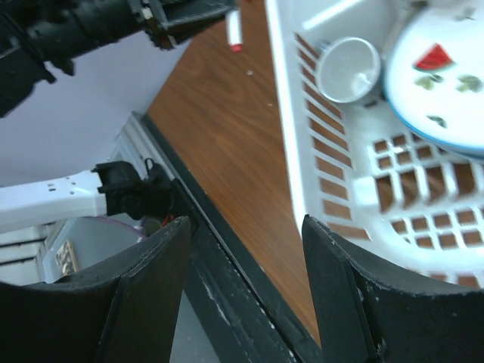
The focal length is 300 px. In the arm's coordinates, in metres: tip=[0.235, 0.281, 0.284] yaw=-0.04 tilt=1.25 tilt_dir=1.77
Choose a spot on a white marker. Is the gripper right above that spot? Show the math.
White marker: pixel (232, 18)
Going straight down, the gripper lands at: (377, 252)
Error right in the picture ~ -0.073 m
Error up in the picture ~ 0.237 m
Picture right, in the arm's axes = (cos(yaw), sin(yaw)) = (cos(-0.04), sin(-0.04)) = (0.999, -0.040)
Picture up, in the arm's axes = (-sin(yaw), cos(yaw)) = (0.040, 0.999)
Move = error right * picture right + error up * picture up = -0.073 * (0.999, -0.040) + 0.237 * (0.040, 0.999) = (-0.063, 0.240) m
New position = tip + move = (0.235, 0.281) + (-0.063, 0.240) = (0.172, 0.521) m
Length of the move = sqrt((-0.063)**2 + 0.240**2) = 0.248 m
Lined up (within 0.02 m)? 0.248 >= 0.02, so no
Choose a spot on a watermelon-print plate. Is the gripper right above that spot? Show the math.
Watermelon-print plate: pixel (434, 69)
Going straight down, the gripper lands at: (377, 252)
Error right in the picture ~ 0.092 m
Error up in the picture ~ 0.167 m
Picture right, in the arm's axes = (cos(yaw), sin(yaw)) = (cos(-0.04), sin(-0.04)) = (0.999, -0.040)
Picture up, in the arm's axes = (-sin(yaw), cos(yaw)) = (0.040, 0.999)
Move = error right * picture right + error up * picture up = 0.092 * (0.999, -0.040) + 0.167 * (0.040, 0.999) = (0.099, 0.163) m
New position = tip + move = (0.235, 0.281) + (0.099, 0.163) = (0.334, 0.444) m
Length of the move = sqrt(0.099**2 + 0.163**2) = 0.191 m
Lined up (within 0.02 m)? 0.191 >= 0.02, so no
